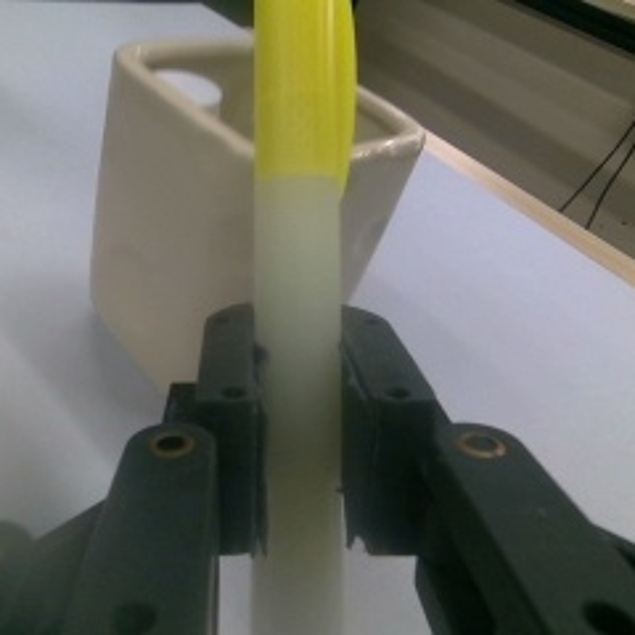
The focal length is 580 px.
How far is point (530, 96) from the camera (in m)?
1.412
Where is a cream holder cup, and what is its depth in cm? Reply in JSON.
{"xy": [170, 250], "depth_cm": 17.0}
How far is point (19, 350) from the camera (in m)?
0.215
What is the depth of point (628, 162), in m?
1.295
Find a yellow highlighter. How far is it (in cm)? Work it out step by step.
Location: (302, 27)
Endpoints: (256, 317), (338, 317)
Span in pixels = 338 − 256 = 82 px
Actual span ≈ 1.3 cm
Depth = focal length × actual span / span in pixels = 580 × 1.3 / 82 = 9.2 cm
